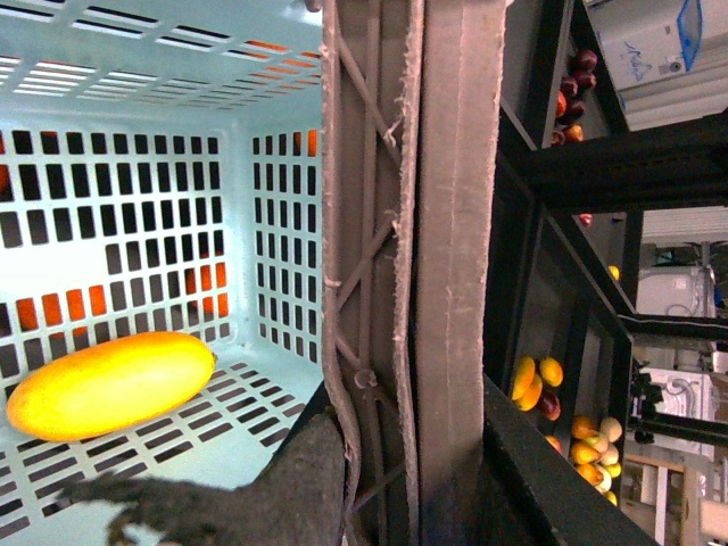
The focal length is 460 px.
Prompt: Can I get the width of the yellow mango?
Response: Roughly 57 mm

Prompt: What is the depth value of the yellow mango?
Response: Roughly 281 mm

